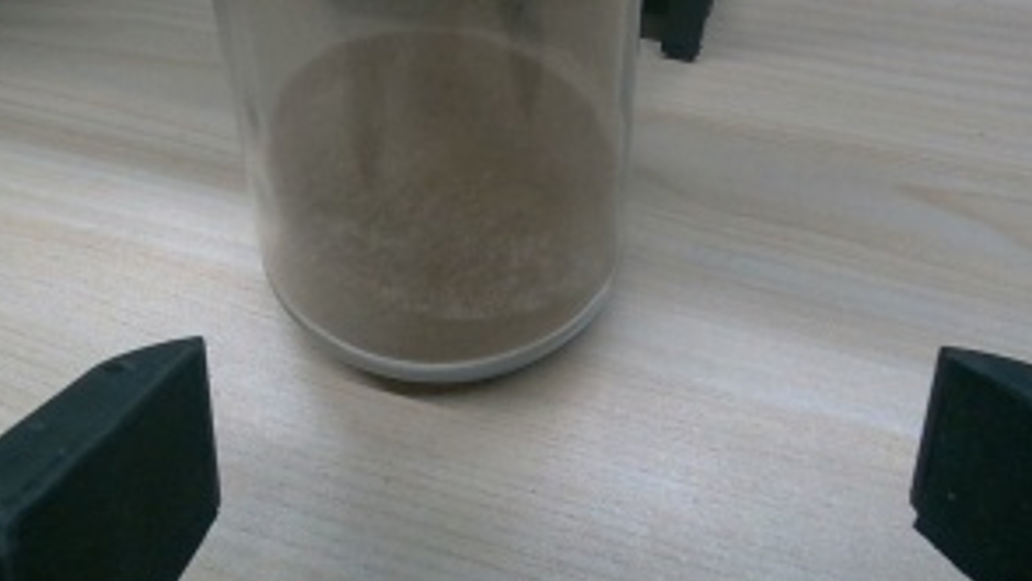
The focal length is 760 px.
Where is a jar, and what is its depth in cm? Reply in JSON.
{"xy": [428, 15], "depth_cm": 12.5}
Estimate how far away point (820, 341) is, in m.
0.192
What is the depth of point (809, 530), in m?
0.162
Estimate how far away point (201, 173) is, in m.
0.234
